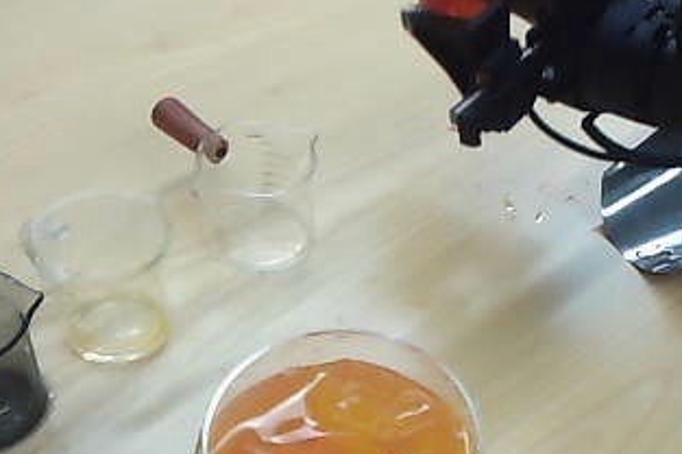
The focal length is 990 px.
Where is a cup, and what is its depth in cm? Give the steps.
Pixel: (99, 245)
Opposite edges: (95, 190), (95, 361)
Size in pixels = 361 − 190 = 171 px
True size ≈ 8.2 cm
Distance from the camera = focal length × true size ÷ size in pixels = 990 × 8.2 ÷ 171 = 47.5 cm
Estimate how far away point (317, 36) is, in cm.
68.5
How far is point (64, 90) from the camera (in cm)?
60.5
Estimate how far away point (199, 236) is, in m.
0.541
